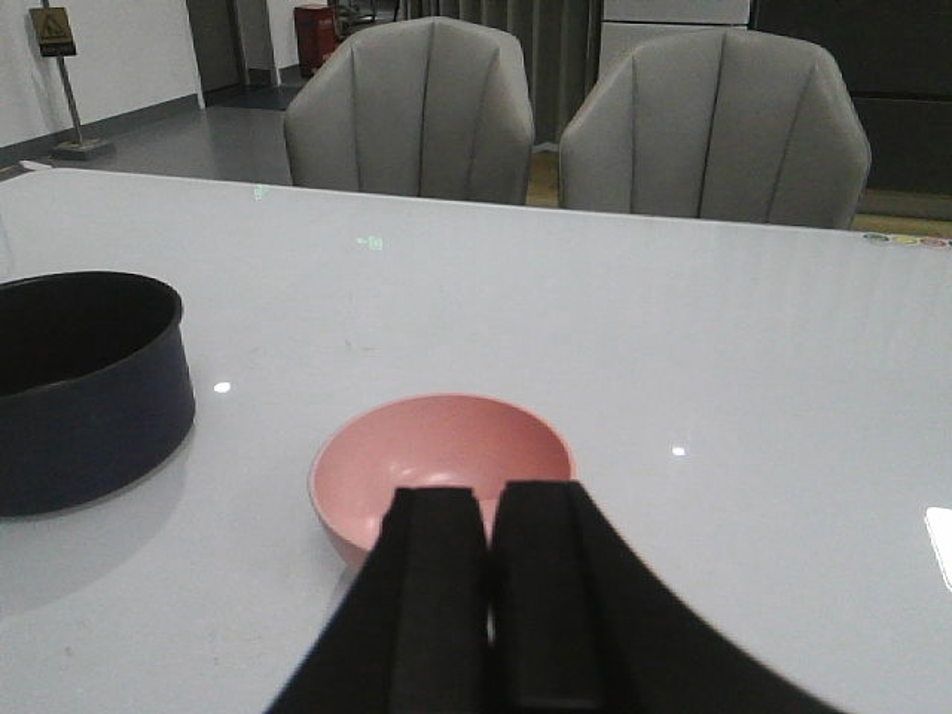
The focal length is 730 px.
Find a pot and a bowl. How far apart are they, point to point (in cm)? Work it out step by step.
Pot: at (84, 386), depth ≈ 39.6 cm
Bowl: at (446, 446), depth ≈ 42.4 cm
Gap in the image plane ≈ 19.7 cm
Depth gap = 42.4 − 39.6 = 2.8 cm
Distance = √(gap in the image plane² + depth gap²) = √(19.7² + 2.8²) = 19.9 cm
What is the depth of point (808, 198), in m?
1.136
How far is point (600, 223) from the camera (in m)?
0.859
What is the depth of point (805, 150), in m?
1.138
